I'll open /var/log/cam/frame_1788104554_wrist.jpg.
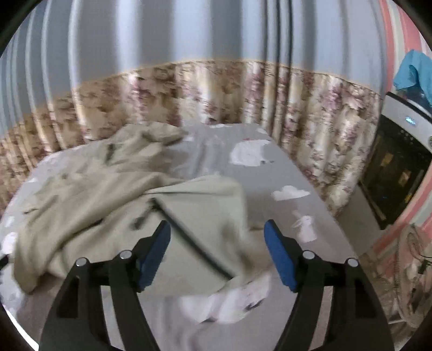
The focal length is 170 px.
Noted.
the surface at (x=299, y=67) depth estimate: 19.0 inches
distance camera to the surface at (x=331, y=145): 23.6 inches
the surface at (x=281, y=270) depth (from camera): 2.9 inches
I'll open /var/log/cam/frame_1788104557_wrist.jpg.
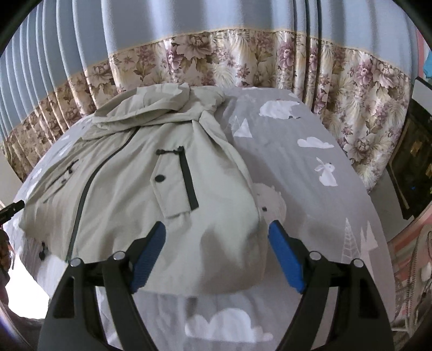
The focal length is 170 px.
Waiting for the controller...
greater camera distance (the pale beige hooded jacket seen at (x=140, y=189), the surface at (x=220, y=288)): The pale beige hooded jacket seen at (x=140, y=189)
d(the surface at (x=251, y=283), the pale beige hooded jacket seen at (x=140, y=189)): 7.4 inches
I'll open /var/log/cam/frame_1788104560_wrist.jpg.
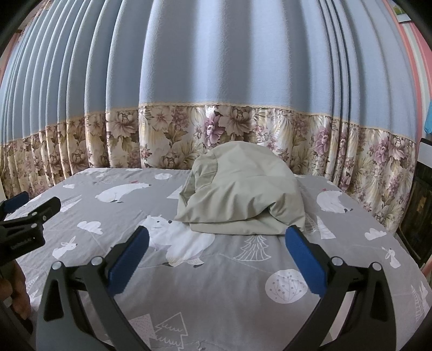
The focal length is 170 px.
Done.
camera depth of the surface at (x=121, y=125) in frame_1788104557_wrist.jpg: 13.7 inches
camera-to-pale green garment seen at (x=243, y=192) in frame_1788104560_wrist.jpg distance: 10.0 inches
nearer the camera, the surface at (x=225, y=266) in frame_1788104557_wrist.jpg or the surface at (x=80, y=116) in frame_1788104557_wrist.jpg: The surface at (x=225, y=266) in frame_1788104557_wrist.jpg
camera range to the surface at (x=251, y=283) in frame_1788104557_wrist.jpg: 4.9 inches
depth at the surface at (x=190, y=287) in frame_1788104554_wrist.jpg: 6.9 inches
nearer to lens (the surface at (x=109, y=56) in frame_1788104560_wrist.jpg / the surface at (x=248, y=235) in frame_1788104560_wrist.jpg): The surface at (x=248, y=235) in frame_1788104560_wrist.jpg
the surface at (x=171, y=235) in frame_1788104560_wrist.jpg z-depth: 10.3 inches
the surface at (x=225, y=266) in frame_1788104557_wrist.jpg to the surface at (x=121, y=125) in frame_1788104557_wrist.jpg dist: 15.2 inches
